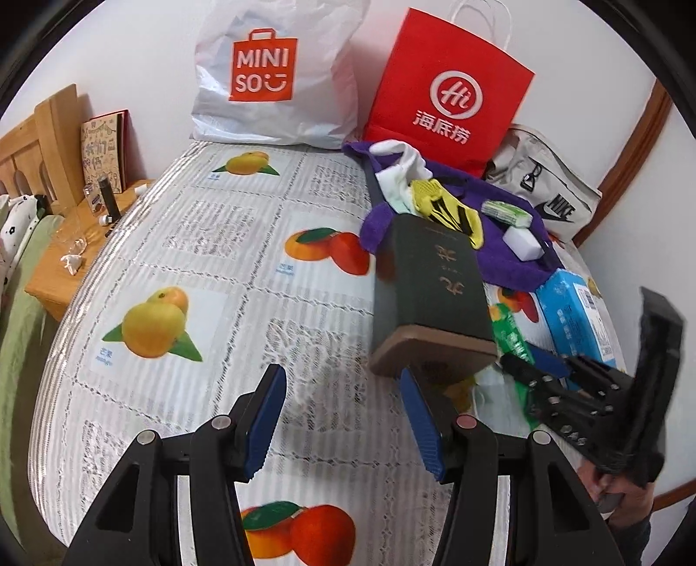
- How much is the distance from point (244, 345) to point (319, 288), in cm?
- 7.9 centimetres
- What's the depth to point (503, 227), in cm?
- 38.1 centimetres
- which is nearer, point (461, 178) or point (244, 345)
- Point (244, 345)
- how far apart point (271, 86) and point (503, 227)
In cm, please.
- 41.0 centimetres
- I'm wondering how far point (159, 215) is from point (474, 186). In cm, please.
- 46.9 centimetres
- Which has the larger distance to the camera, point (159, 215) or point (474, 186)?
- Point (474, 186)
